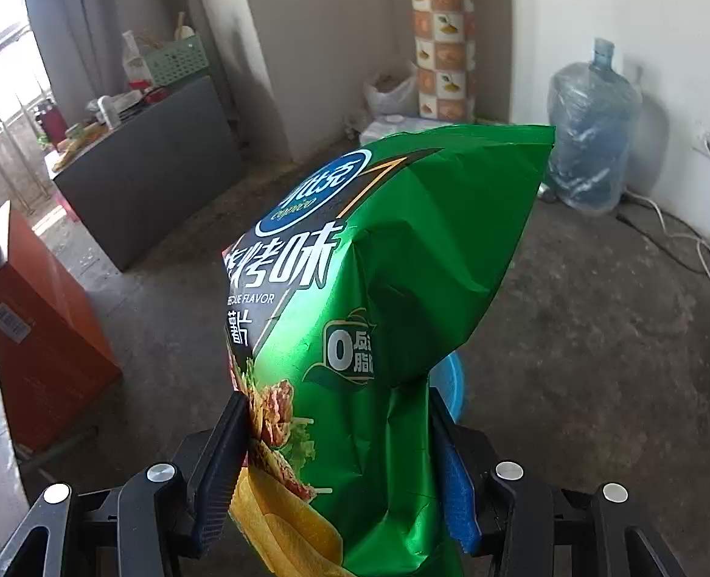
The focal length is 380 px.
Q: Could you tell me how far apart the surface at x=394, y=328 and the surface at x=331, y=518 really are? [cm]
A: 5.1 centimeters
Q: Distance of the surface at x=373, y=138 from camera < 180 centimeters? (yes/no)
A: Yes
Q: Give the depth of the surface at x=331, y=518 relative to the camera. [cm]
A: 8.1 centimeters
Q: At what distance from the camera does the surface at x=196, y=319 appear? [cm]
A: 87.6 centimeters
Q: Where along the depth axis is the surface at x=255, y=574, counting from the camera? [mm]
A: 497 millimeters
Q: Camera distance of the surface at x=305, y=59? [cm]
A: 105.2 centimeters
